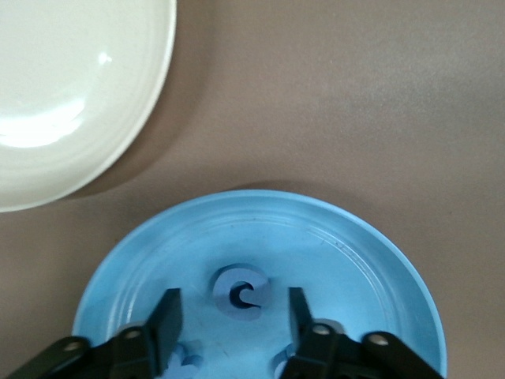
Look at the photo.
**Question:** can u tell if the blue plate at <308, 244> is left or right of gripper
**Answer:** right

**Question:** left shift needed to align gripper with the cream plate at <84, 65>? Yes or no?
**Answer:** Yes.

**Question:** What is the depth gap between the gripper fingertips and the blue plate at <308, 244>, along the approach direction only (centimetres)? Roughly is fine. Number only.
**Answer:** 1

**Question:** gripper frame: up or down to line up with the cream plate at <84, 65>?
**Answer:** up

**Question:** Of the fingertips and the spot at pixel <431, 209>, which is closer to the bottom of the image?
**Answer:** The fingertips.

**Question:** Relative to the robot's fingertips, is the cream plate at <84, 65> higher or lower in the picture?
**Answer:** Higher.

